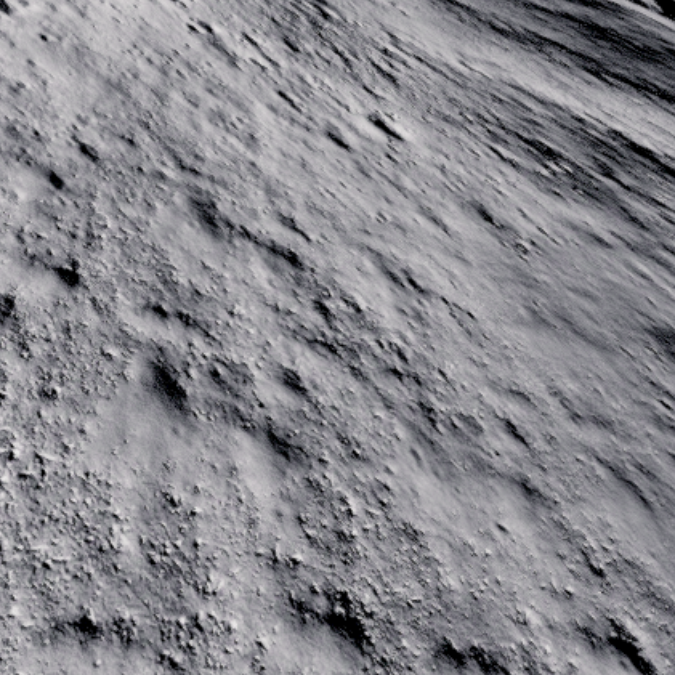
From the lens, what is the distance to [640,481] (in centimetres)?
1006

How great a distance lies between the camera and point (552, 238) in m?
16.3

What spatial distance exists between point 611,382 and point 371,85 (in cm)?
1393

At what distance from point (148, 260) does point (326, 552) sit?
512 cm

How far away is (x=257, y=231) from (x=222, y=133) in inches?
140

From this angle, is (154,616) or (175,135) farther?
(175,135)

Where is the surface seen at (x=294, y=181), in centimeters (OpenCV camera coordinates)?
(-106, -375, 1195)

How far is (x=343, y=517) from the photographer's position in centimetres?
694

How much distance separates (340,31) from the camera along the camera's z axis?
23.0 m

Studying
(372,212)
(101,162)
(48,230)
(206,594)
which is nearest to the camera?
(206,594)

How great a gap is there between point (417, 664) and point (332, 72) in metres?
18.3

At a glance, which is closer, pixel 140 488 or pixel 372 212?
pixel 140 488

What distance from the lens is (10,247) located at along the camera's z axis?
7.01 meters

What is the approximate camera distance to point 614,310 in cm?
1449

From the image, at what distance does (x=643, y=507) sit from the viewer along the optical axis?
964 cm

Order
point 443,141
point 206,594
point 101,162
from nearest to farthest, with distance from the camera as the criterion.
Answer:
point 206,594
point 101,162
point 443,141

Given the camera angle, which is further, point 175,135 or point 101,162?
point 175,135

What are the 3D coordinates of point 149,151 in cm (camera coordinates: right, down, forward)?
(-386, -384, 1001)

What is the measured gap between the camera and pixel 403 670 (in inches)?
239

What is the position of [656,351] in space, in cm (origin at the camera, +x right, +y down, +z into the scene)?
(809, 29, 1374)

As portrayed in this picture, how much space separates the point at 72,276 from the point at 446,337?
22.7 ft

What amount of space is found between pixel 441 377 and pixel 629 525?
3829 millimetres

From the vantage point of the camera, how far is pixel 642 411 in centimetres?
1165
